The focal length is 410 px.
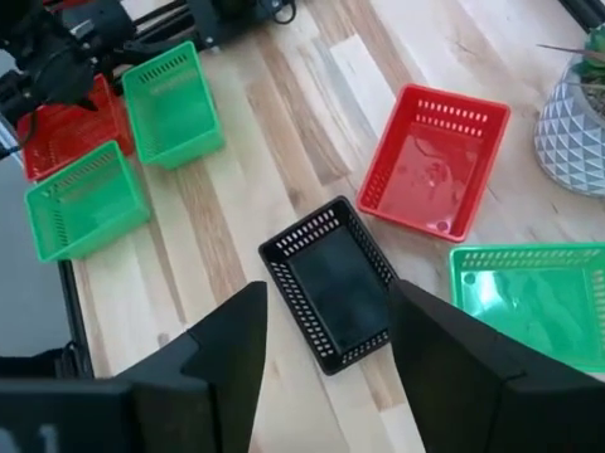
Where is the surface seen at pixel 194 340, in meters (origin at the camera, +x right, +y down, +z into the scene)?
(-0.019, 0.020, 0.070)

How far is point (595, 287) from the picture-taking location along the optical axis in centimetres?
41.2

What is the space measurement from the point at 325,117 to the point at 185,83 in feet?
0.748

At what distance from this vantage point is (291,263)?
0.492 metres

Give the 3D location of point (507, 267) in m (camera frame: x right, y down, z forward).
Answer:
(0.217, 0.043, 0.436)

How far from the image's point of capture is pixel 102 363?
512 mm

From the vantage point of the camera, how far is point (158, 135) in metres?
0.580

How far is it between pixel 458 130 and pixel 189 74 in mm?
386

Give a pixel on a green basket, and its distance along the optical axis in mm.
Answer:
(550, 302), 423 mm

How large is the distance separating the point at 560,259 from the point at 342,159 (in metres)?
0.262

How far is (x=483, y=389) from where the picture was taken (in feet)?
0.208

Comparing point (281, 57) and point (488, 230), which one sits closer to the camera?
point (488, 230)

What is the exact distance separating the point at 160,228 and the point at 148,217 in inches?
0.91

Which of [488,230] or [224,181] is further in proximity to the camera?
[224,181]

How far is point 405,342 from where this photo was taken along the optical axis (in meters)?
0.093

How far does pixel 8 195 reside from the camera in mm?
1792

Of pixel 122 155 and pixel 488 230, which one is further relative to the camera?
pixel 122 155

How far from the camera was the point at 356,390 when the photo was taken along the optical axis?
44.1 centimetres
